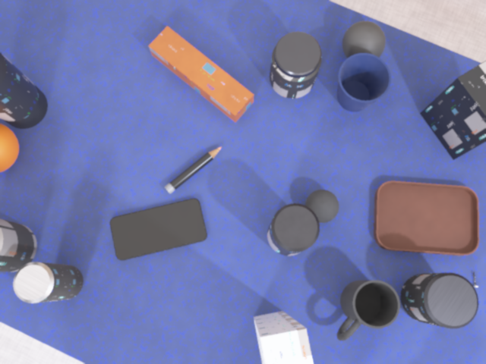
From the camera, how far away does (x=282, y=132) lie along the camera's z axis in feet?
2.743

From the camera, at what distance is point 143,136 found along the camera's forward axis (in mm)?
834

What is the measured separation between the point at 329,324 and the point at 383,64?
1.343 feet

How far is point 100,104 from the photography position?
845 millimetres

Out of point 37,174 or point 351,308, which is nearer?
point 351,308

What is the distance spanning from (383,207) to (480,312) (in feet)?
0.709

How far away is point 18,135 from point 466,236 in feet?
2.436

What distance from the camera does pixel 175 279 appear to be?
0.790 m

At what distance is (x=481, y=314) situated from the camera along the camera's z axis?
781mm

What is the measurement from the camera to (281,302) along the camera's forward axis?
2.571 ft

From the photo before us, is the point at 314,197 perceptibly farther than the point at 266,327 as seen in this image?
Yes

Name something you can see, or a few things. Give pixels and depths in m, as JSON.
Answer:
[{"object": "ball", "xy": [323, 205], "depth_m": 0.760}, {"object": "box", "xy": [201, 73], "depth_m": 0.816}]

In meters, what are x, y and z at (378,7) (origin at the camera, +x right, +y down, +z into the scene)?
(0.440, -0.566, 1.644)

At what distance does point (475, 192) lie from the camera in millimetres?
817

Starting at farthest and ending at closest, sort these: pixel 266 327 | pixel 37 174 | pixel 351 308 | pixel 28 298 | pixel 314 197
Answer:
pixel 37 174, pixel 314 197, pixel 351 308, pixel 28 298, pixel 266 327

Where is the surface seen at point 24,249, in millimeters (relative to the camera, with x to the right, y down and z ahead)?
(-323, 101, 750)

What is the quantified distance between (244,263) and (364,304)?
195mm

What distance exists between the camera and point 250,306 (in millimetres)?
782
